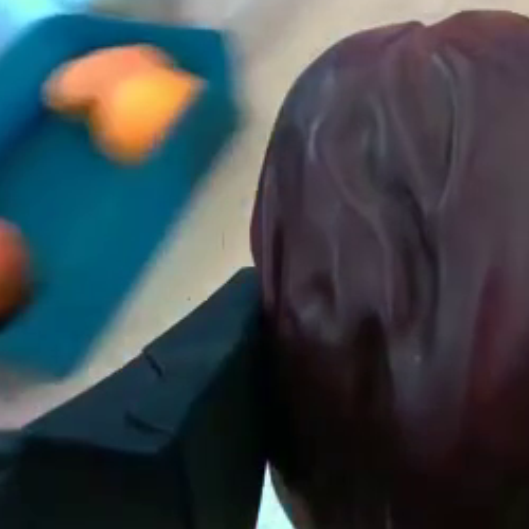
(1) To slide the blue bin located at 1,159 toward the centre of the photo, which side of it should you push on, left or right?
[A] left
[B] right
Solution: A
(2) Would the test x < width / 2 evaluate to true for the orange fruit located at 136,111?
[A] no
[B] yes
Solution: B
